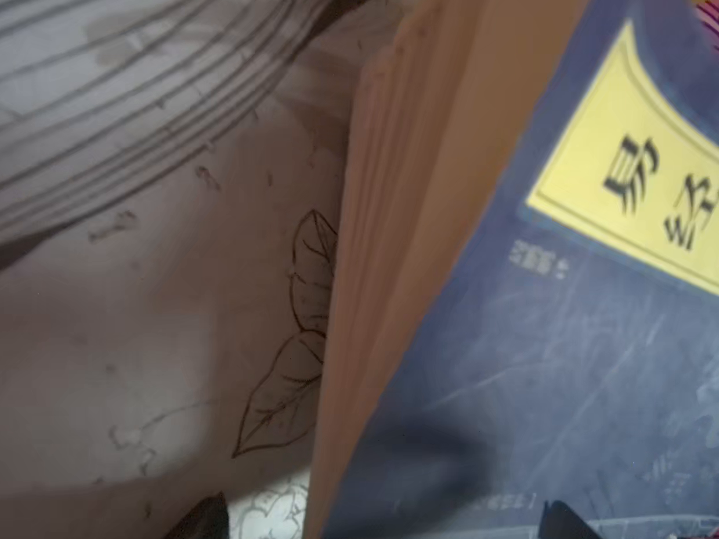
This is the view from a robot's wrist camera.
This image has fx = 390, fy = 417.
Input: Is the gripper's horizontal pixel coordinate smaller or larger than the book at pixel column 606, row 240's, when x is measured from the left edge of the camera image?
Output: smaller
Input: If you kept only the pixel columns with index above width / 2, would the yellow label at pixel column 637, row 182 still be visible?
Output: yes
